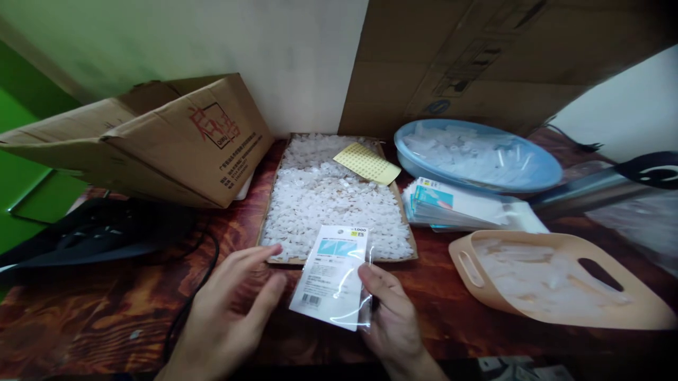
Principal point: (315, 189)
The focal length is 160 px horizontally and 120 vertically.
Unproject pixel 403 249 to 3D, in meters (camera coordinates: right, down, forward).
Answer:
(0.156, 0.141, 0.293)

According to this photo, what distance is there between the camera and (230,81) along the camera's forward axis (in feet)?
0.963

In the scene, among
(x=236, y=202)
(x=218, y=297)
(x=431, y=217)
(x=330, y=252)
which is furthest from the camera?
(x=236, y=202)

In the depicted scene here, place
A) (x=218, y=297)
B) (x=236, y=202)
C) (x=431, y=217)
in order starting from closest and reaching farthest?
(x=218, y=297) < (x=431, y=217) < (x=236, y=202)

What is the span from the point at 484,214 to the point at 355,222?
8.99 inches

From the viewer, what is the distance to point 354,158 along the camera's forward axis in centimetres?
41.3

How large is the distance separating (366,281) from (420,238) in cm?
21.0

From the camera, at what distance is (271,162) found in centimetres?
48.6

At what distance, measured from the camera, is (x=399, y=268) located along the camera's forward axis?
0.289 meters

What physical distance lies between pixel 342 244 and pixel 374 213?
0.478 ft

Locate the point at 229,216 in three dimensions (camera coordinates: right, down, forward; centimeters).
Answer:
(-18.1, 7.6, 35.0)

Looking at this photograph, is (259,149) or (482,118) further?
(482,118)

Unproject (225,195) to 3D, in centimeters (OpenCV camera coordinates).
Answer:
(-16.6, 1.4, 30.6)

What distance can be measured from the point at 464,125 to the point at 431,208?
42.2cm

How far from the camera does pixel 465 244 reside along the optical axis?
0.887 feet

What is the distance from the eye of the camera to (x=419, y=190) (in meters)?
0.325

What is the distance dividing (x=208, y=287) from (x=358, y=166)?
382mm

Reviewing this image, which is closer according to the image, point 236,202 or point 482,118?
point 236,202

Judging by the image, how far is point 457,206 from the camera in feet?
0.992

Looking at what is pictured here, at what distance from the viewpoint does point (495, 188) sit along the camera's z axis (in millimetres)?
303

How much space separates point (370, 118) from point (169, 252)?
71.3cm

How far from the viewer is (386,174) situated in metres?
0.408
